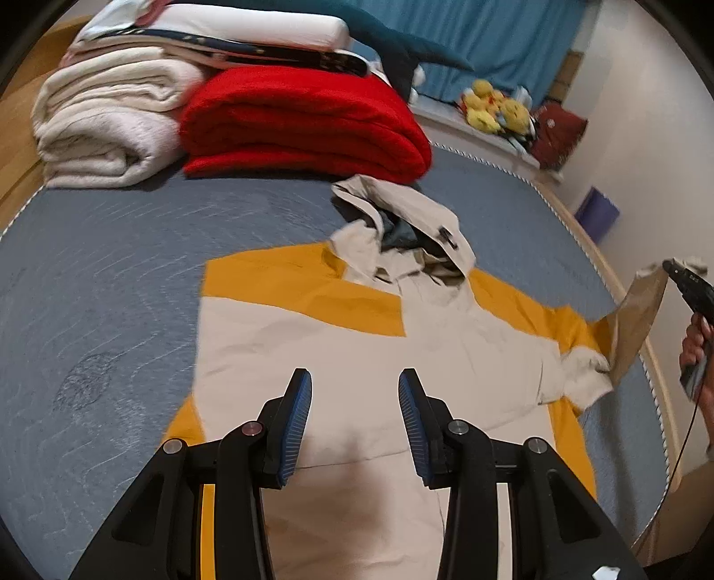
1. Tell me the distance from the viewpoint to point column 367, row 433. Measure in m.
around 0.271 m
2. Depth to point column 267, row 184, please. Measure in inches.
around 21.3 in
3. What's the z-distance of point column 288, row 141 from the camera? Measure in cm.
around 48.3 cm
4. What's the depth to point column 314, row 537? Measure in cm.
around 18.8 cm
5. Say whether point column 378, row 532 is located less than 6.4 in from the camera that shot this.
no
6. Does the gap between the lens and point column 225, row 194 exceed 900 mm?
no
